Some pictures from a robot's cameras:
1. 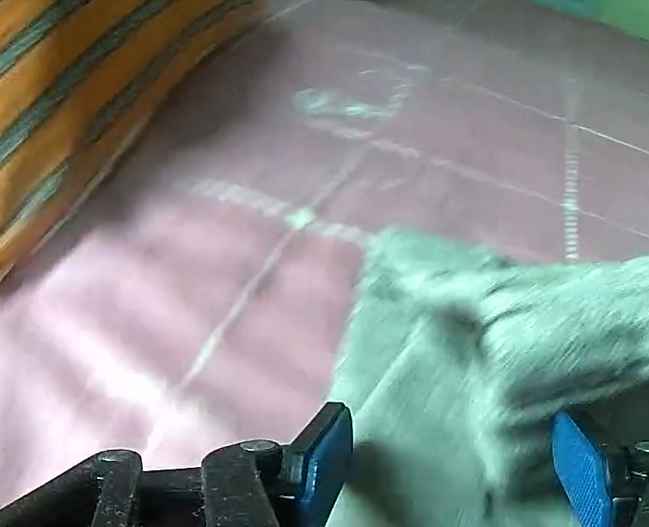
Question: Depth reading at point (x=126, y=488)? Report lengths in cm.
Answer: Roughly 8.9 centimetres.

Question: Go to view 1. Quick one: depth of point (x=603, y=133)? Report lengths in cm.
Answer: Roughly 51.7 centimetres.

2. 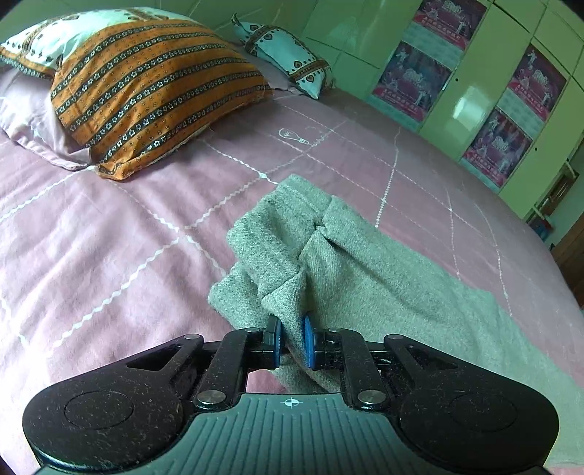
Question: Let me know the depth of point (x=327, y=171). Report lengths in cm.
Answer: Roughly 36.5 centimetres.

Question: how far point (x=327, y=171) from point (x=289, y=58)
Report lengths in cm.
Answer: Roughly 51.6 centimetres.

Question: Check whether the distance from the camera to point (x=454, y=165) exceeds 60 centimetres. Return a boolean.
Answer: True

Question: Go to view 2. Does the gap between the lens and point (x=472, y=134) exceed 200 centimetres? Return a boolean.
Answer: False

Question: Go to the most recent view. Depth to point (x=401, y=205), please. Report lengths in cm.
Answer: Roughly 38.8 centimetres.

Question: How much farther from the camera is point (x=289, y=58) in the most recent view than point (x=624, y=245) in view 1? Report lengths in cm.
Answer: 27.1 centimetres.

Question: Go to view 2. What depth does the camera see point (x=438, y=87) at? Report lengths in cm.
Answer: Roughly 129.5 centimetres.

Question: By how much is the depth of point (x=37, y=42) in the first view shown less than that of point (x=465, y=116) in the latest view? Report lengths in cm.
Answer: 109.3 centimetres.

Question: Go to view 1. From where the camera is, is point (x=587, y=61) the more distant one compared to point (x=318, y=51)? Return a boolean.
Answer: True

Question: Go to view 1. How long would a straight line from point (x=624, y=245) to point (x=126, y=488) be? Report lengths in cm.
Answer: Roughly 34.7 centimetres.

